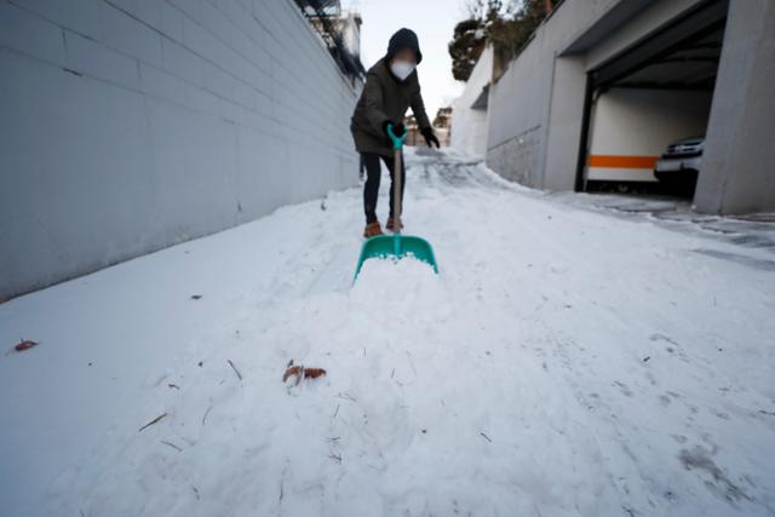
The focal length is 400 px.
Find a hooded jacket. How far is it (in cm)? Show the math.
Location: (388, 99)
Endpoints: (367, 151), (412, 32)
Apparent size = √((412 - 367)² + (151 - 32)²) = 127 px
True size ≈ 101.3 cm
Distance from the camera = focal length × true size / apparent size = 400 × 101.3 / 127 = 319.1 cm
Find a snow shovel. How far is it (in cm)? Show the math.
Location: (396, 240)
Endpoints: (391, 125), (396, 259)
Apparent size = √((396 - 391)² + (259 - 125)²) = 134 px
True size ≈ 82.7 cm
Distance from the camera = focal length × true size / apparent size = 400 × 82.7 / 134 = 246.9 cm
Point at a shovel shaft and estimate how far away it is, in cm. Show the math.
Location: (396, 191)
Endpoints: (396, 233), (397, 149)
Apparent size = √((397 - 396)² + (233 - 149)²) = 84 px
True size ≈ 53.1 cm
Distance from the camera = focal length × true size / apparent size = 400 × 53.1 / 84 = 252.9 cm
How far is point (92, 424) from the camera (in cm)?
141.8
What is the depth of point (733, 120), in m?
3.843
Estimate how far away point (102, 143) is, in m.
2.331
